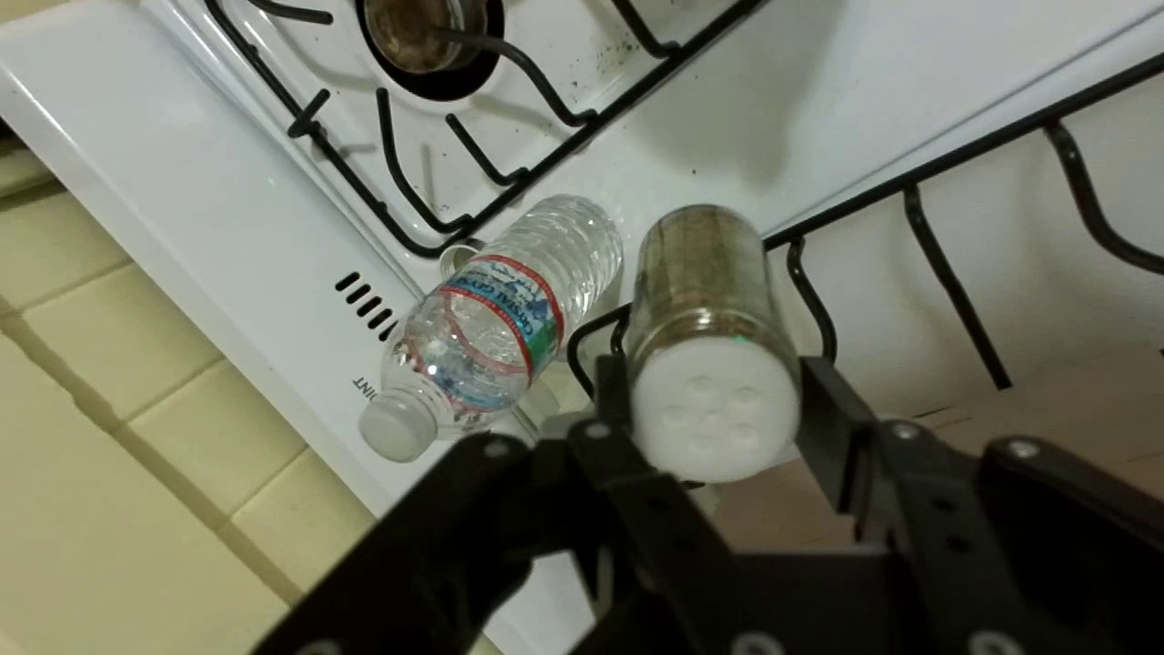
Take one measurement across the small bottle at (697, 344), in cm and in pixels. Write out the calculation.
Real size ≈ 3.7 cm
Endpoints: (626, 350), (788, 337)
Size in the image = √((788 - 626)² + (350 - 337)²) = 163 px
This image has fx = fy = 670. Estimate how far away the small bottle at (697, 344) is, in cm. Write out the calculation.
Distance = focal length × real size / size in the image = 670 × 3.7 / 163 = 15.2 cm
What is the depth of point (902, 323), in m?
0.357
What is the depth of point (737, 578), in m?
0.079
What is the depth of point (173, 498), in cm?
38.7
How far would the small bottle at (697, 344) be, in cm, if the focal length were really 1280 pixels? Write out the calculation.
Distance = focal length × real size / size in the image = 1280 × 3.7 / 163 = 29.1 cm
